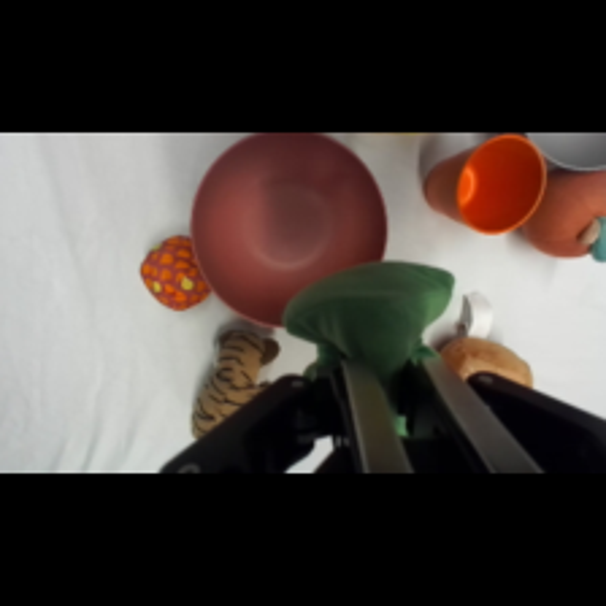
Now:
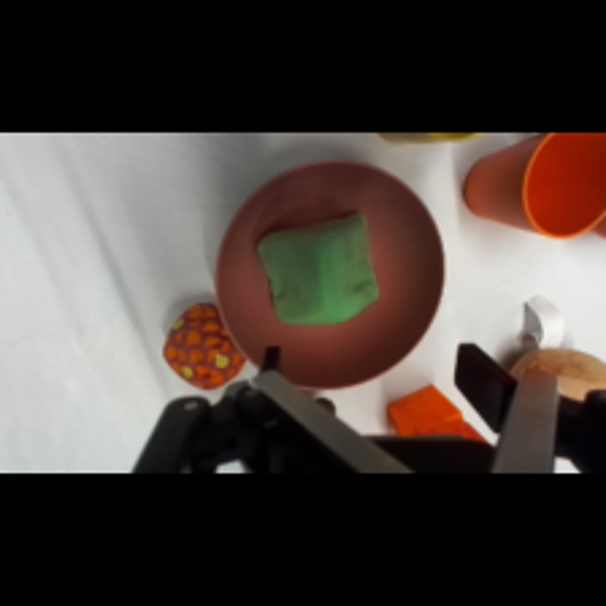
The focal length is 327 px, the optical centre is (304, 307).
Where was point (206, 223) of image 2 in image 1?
[197, 167]
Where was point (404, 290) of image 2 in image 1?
[355, 258]
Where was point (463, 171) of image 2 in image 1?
[428, 167]
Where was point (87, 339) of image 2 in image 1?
[78, 248]
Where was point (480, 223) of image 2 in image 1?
[436, 216]
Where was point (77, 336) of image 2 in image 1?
[69, 244]
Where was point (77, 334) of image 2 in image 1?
[69, 241]
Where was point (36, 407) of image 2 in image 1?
[24, 298]
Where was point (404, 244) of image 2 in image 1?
[361, 218]
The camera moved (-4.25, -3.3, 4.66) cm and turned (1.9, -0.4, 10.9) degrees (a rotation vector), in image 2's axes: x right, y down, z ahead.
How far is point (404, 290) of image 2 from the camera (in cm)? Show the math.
Match in image 1: (355, 258)
Lens distortion: small
Without the rotation = (355, 258) rotated by (-1.9, 0.4, -10.9) degrees = (348, 260)
Disparity in x = 348 − 404 = -56 px
Pixels from centre = 348 − 304 = 44 px
Depth = (focal length × move right − pixels from centre × move ahead) ÷ disparity = (327 × (-4.25) − 44 × 4.66) ÷ (-56) = (-1389.75 − 205.04) ÷ (-56) = -1594.79 ÷ (-56) = 28.5 cm
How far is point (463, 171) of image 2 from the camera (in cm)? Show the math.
Match in image 1: (428, 167)
Lens distortion: small
Without the rotation = (428, 167) rotated by (-1.9, 0.4, -10.9) degrees = (401, 159)
Disparity in x = 401 − 463 = -62 px
Pixels from centre = 401 − 304 = 97 px
Depth = (focal length × move right − pixels from centre × move ahead) ÷ disparity = (327 × (-4.25) − 97 × 4.66) ÷ (-62) = (-1389.75 − 452.02) ÷ (-62) = -1841.77 ÷ (-62) = 29.7 cm
